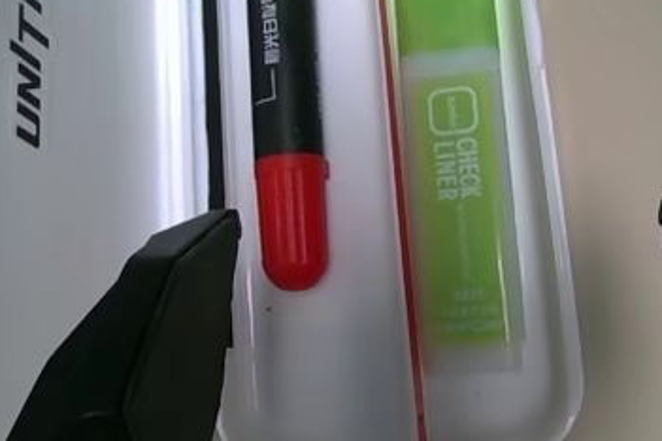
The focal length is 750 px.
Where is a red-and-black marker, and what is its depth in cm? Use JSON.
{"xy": [276, 127], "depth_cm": 18.0}
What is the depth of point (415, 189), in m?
0.177
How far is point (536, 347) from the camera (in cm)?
17.3
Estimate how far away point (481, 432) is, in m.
0.171
